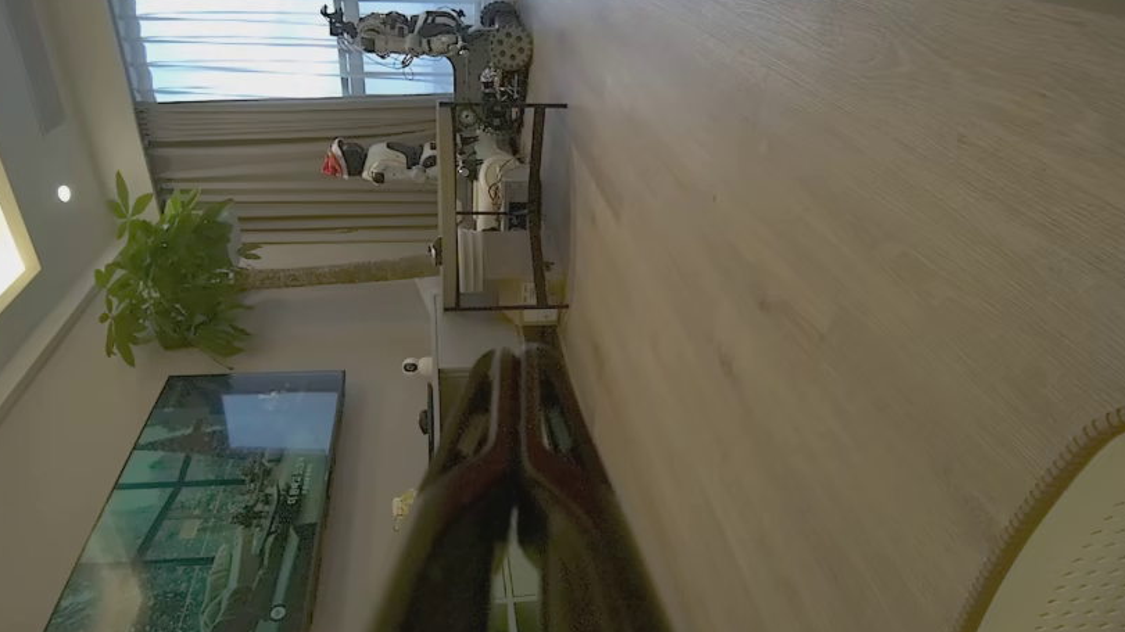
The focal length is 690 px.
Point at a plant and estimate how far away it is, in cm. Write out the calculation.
Position in the image: (171, 283)
Edge pixels: (167, 347), (184, 190)
Span in the image = √((184 - 167)² + (347 - 190)²) = 158 px
Physical span ≈ 79.5 cm
Depth = focal length × physical span / span in the image = 690 × 79.5 / 158 = 347.2 cm
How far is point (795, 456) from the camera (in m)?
0.960
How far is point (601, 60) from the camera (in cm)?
193.9
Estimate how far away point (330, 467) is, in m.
2.672
